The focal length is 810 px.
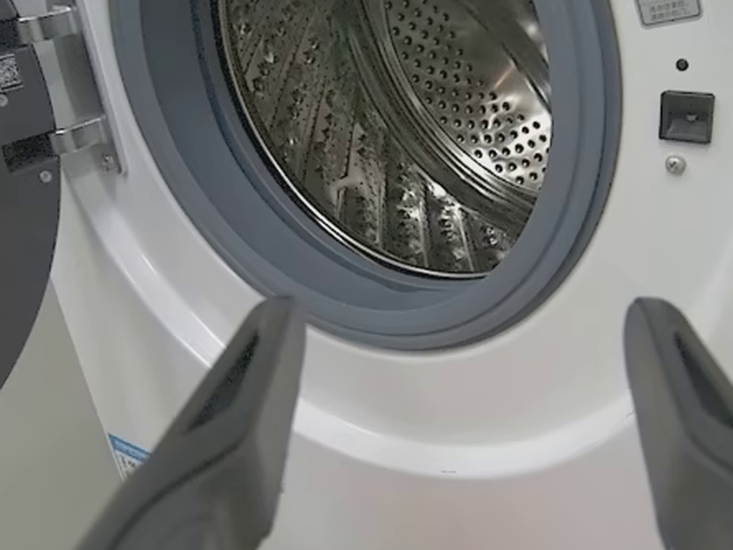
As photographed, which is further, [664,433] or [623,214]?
[623,214]

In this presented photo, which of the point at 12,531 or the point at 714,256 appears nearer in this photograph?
the point at 714,256

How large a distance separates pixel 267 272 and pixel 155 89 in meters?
0.136

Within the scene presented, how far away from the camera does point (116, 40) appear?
52.1 cm

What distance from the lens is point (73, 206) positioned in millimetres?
606

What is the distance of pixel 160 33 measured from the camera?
0.518 meters

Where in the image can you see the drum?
(391, 43)

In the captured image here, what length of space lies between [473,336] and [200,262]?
0.706 ft

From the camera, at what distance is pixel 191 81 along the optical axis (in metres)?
0.551

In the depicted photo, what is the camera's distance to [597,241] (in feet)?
1.260

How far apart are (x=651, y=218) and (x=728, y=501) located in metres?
0.305

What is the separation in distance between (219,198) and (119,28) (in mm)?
122

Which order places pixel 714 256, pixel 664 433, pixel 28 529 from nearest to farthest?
pixel 664 433
pixel 714 256
pixel 28 529

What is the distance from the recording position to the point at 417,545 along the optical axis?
1.754ft

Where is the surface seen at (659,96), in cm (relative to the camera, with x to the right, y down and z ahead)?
(12.3, -7.6, 33.3)

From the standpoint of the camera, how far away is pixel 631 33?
1.078 ft

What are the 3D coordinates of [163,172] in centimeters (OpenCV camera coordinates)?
(-13.5, -6.9, 55.1)

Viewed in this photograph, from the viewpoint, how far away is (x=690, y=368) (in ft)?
0.301
